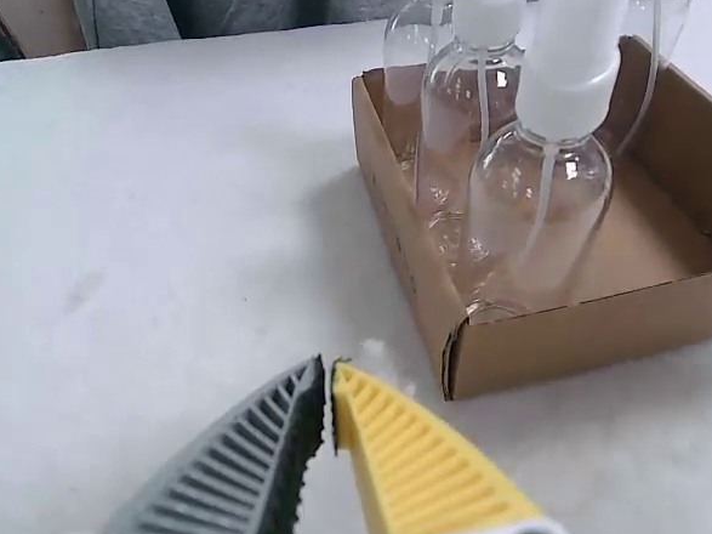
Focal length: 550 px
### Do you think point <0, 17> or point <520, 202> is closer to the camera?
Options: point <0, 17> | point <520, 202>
point <520, 202>

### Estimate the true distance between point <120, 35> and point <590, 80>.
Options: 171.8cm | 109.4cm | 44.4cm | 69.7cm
44.4cm

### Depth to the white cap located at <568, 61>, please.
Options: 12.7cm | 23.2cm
12.7cm

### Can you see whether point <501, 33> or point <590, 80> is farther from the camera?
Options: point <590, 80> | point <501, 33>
point <501, 33>

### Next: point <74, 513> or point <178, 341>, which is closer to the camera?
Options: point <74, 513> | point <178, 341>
point <74, 513>

